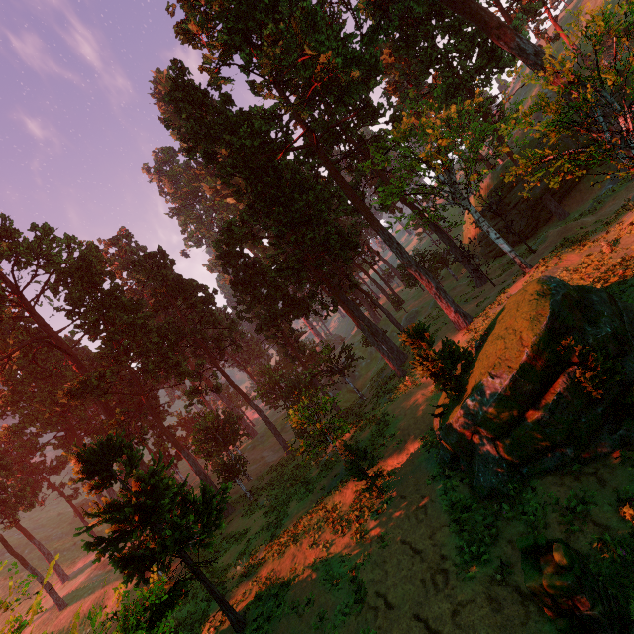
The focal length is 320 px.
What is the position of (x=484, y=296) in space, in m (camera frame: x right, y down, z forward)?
(15.50, -1.87, 29.27)

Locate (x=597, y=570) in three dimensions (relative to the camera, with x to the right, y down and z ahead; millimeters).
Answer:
(7094, 6394, 8008)

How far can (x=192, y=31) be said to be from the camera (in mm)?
21109

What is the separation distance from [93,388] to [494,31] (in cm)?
4456

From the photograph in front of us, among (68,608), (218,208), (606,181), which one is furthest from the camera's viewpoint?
(218,208)

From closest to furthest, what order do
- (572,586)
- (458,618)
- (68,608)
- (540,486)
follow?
(572,586)
(458,618)
(540,486)
(68,608)

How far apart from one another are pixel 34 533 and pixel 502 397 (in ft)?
306

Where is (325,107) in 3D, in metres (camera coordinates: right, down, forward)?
(0.93, -23.24, 35.16)

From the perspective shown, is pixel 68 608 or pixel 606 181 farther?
pixel 68 608

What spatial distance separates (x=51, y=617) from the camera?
33562 millimetres

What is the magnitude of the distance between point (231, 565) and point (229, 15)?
39543mm

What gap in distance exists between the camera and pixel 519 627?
873 cm

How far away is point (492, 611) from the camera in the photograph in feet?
30.6

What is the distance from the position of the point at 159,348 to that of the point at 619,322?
3545 cm

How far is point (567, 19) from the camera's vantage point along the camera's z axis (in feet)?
201

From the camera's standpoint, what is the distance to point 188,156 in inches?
1268

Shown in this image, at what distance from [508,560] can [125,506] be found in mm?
15580

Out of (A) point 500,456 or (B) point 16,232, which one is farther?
(B) point 16,232

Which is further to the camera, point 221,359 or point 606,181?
point 221,359

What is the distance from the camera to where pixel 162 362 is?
3412 cm

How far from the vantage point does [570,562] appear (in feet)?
22.3

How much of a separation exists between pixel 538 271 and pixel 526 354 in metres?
16.8

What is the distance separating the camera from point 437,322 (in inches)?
1256
